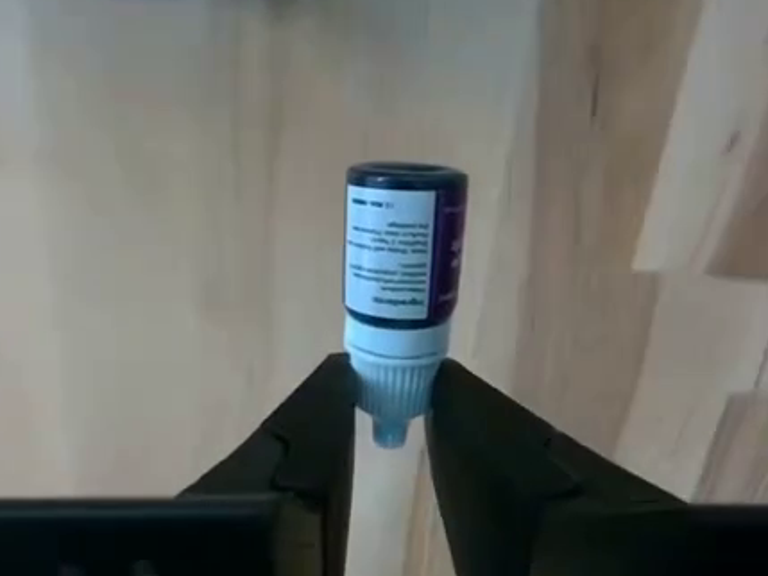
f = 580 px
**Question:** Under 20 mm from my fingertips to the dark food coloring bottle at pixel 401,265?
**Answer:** no

